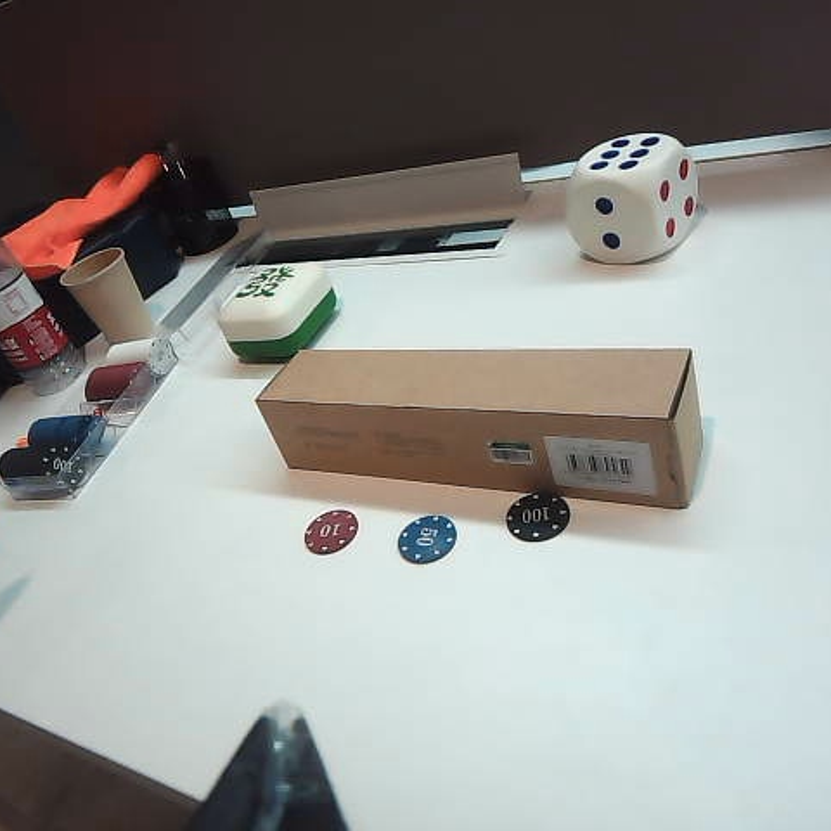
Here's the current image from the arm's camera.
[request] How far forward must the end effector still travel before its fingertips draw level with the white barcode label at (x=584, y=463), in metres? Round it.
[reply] 0.32 metres.
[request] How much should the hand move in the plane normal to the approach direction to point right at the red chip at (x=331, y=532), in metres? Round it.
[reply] Left 0.01 metres; down 0.27 metres.
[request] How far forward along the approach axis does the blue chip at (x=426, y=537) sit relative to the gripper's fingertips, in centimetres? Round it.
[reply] 32 centimetres.
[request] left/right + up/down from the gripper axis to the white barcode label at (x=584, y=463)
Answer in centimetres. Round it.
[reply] Right 14 centimetres; down 18 centimetres.
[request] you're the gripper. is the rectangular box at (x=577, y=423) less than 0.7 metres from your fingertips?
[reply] Yes.
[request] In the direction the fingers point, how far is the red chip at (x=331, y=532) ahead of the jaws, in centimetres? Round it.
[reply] 35 centimetres.
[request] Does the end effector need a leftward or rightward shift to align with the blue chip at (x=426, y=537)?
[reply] Right.
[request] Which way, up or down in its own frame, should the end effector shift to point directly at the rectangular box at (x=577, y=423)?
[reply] Down.
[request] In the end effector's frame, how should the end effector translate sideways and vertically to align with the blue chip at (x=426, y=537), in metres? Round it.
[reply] Right 0.05 metres; down 0.25 metres.
